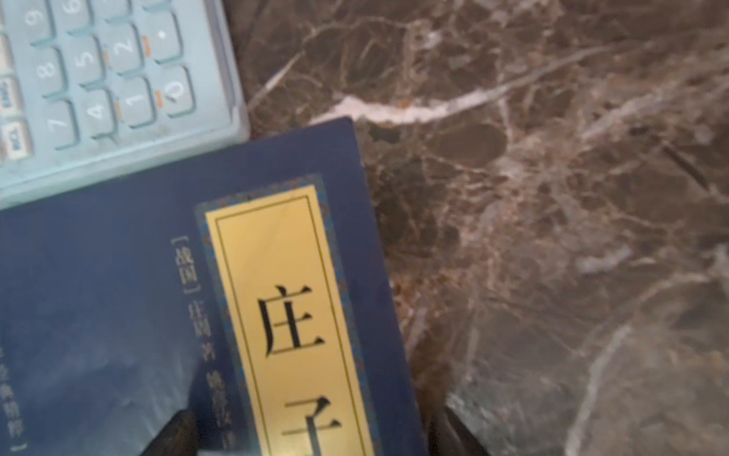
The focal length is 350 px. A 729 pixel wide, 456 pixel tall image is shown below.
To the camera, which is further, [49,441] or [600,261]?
[600,261]

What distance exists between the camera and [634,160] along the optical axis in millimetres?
112

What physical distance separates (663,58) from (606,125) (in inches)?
0.91

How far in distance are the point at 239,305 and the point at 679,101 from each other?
13.1 centimetres

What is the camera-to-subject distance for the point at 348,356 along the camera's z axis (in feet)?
0.280

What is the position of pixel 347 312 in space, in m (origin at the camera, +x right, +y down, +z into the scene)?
(-0.005, 0.018, 0.084)

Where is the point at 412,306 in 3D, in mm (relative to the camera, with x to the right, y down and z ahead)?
(13, 21, 110)

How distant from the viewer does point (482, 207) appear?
109 millimetres

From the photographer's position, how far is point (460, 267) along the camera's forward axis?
0.360 ft

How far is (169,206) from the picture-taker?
0.079 m

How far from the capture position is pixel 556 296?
11.3 centimetres

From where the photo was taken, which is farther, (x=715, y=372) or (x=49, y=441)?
(x=715, y=372)

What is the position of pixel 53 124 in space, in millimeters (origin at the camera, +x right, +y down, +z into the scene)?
(-81, -25, 79)

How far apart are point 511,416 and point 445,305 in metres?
0.036

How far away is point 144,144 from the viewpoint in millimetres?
84

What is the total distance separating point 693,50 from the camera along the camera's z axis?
11.1 cm

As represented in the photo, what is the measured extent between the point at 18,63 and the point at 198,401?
9.4cm

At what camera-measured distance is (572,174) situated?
0.111 meters

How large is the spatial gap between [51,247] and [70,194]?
1.3 centimetres

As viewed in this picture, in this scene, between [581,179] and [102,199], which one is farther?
[581,179]

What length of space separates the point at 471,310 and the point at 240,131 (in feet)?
0.267
